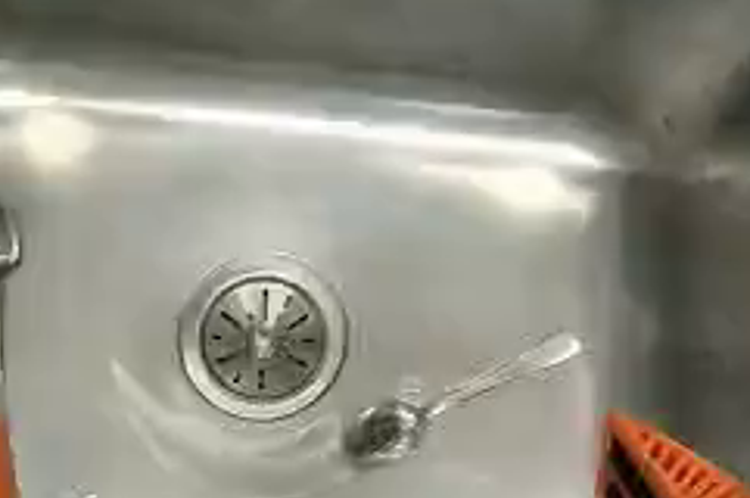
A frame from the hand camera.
Query: Compute the depth of the drain @ (259,325) in camera coordinates.
Result: 50.2 cm
Query: Am I right that the drain @ (259,325) is wider than 7 cm?
Result: yes
